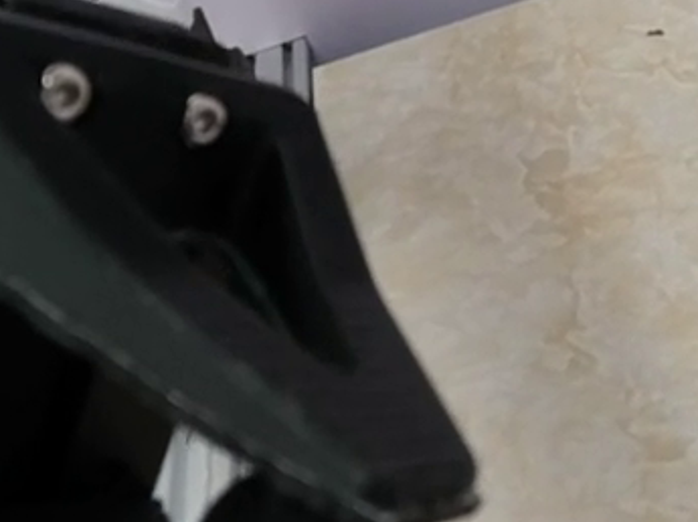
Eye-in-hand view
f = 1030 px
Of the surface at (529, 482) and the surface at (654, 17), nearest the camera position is the surface at (529, 482).
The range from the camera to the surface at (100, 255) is 96 millimeters.
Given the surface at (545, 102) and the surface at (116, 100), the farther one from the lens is the surface at (545, 102).
